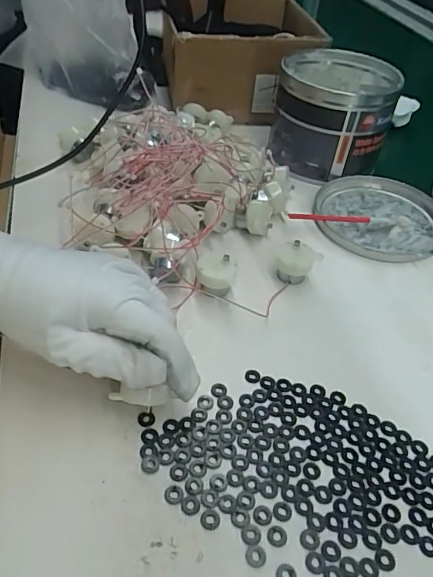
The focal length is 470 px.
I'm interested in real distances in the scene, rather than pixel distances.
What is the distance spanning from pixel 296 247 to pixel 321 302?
5.0 cm

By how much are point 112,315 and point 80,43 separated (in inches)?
19.09

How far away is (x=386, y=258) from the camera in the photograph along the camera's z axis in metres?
0.428

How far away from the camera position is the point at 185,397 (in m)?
0.280

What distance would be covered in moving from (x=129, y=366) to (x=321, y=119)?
333 mm

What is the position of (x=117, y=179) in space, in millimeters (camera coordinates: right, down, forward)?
(-93, -102, 433)

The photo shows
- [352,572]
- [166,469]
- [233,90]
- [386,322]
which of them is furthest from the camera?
[233,90]

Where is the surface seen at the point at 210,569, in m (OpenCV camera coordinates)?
(-0.003, 0.145, 0.239)

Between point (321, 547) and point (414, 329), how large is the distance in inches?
7.51

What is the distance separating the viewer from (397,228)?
45.6cm

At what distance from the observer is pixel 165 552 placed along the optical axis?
24.2 cm

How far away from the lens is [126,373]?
0.871 feet

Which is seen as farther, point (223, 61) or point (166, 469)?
point (223, 61)

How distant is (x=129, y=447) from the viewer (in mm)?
281

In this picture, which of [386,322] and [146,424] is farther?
[386,322]

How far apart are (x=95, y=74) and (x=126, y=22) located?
7.9cm

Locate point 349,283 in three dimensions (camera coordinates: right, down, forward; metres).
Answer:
(0.115, -0.004, 0.403)

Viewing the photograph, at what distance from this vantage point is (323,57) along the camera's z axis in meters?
0.534

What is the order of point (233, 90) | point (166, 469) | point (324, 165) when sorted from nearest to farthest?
point (166, 469)
point (324, 165)
point (233, 90)

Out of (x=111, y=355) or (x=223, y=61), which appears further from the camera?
(x=223, y=61)

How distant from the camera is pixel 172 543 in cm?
24.6

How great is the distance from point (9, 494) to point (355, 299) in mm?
287

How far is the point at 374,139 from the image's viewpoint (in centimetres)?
48.5
